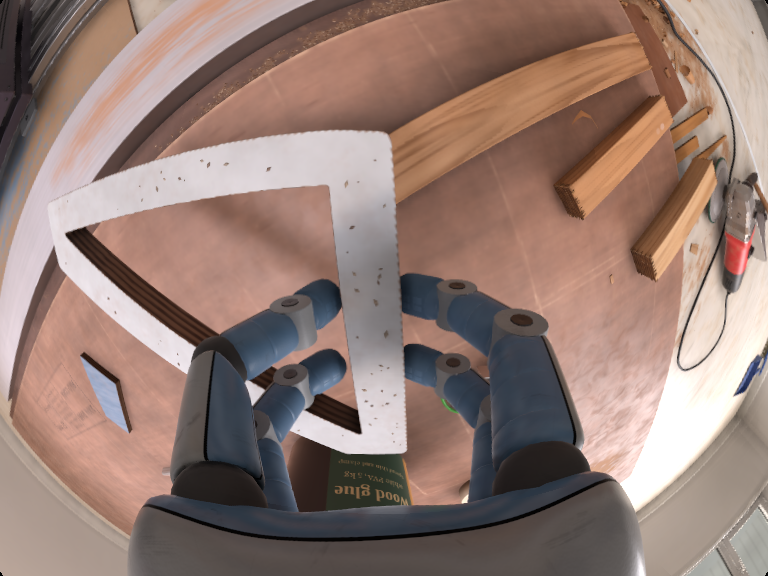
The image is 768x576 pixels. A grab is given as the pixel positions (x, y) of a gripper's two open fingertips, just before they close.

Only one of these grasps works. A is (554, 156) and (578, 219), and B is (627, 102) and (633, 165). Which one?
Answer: B

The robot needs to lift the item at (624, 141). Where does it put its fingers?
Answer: [[622, 102], [638, 165]]

